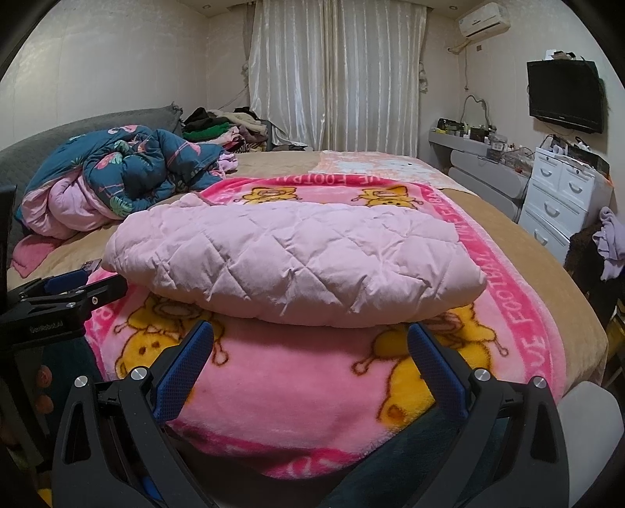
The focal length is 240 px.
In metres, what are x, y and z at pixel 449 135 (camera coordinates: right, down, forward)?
(1.493, -1.297, 2.017)

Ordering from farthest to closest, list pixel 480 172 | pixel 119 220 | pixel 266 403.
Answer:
pixel 480 172
pixel 119 220
pixel 266 403

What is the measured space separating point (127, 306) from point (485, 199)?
6.996 ft

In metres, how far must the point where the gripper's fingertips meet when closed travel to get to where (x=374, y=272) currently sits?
0.15

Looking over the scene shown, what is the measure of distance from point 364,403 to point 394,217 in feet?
0.93

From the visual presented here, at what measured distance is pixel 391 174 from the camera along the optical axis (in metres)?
1.08

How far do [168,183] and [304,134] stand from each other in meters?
2.19

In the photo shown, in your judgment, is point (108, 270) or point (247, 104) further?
point (247, 104)

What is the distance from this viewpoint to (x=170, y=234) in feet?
1.11

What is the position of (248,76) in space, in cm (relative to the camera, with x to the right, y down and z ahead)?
(-75.8, -220.2, 224.8)

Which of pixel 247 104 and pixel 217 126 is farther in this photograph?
pixel 247 104

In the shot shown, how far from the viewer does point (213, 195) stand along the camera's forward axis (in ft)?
2.70

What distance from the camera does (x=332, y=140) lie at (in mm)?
2630

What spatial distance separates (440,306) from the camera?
23.9 cm

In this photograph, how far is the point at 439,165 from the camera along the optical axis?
263.4 centimetres

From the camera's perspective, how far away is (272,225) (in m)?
0.33

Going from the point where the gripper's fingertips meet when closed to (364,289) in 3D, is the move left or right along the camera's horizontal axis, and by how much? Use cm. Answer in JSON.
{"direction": "right", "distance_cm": 5.6}

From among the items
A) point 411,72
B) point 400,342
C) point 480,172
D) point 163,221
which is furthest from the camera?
point 411,72

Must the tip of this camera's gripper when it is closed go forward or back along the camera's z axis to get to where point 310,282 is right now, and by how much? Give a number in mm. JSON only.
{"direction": "forward", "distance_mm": 131}

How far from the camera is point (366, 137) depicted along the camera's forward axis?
8.576 ft

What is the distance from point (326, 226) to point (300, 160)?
123.3 centimetres

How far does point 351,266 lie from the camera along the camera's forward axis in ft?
0.86

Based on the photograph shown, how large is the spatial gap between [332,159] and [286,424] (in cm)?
146.1

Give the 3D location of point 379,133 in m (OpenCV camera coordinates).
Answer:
(0.841, -1.510, 2.570)

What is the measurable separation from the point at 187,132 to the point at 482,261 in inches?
99.76

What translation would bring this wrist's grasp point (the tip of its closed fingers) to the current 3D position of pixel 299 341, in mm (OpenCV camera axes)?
(-15, 71, 161)
